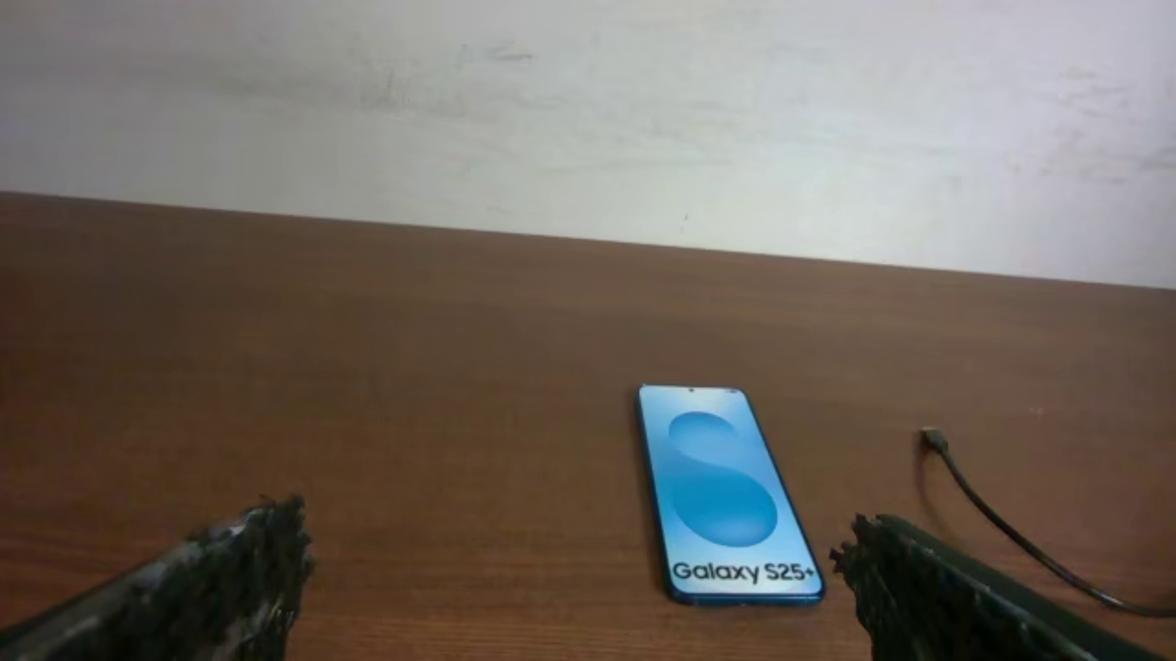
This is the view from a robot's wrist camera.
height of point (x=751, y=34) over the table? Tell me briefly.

Its height is 209 millimeters.

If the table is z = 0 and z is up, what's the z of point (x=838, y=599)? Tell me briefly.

Its height is 0 millimeters.

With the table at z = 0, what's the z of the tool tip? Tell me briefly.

I'd estimate 166 millimeters.

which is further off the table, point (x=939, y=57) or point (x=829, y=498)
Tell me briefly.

Point (x=939, y=57) is higher.

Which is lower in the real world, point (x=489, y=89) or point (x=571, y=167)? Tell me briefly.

Point (x=571, y=167) is lower.

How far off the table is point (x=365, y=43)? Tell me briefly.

It's 166 millimeters up.

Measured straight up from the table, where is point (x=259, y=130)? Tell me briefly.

It's 80 millimeters up.

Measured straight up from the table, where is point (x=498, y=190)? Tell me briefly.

It's 43 millimeters up.

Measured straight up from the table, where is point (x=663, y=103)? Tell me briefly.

It's 142 millimeters up.

